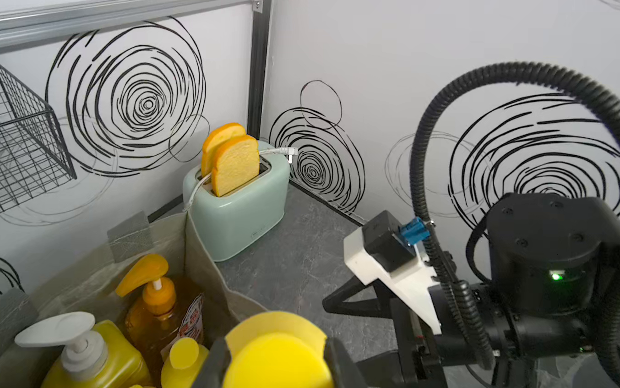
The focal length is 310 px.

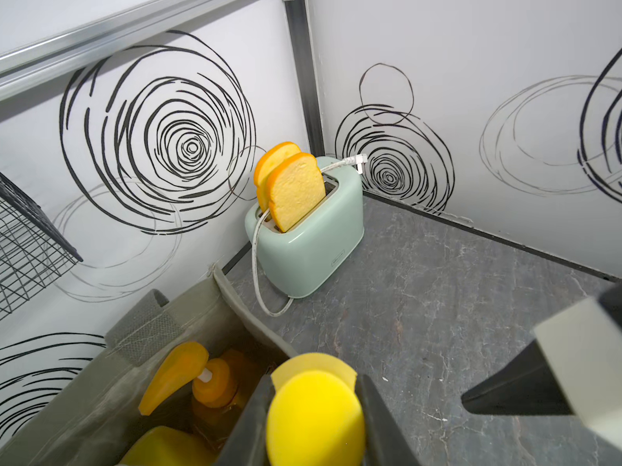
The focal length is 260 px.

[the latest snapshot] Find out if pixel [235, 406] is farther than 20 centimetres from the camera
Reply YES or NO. YES.
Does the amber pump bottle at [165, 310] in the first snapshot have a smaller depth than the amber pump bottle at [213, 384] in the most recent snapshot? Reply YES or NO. NO.
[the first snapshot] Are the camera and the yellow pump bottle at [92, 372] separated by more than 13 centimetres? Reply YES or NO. YES.
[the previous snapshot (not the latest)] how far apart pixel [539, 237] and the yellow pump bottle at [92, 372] ~36.7 centimetres.
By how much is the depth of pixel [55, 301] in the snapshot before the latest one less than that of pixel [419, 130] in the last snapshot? 29.4 centimetres.
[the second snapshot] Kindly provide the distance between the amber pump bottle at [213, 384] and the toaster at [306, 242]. ~23.9 centimetres.
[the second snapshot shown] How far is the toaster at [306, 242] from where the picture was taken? ~42.6 centimetres.
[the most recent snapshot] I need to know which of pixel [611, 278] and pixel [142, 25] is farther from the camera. Pixel [611, 278].
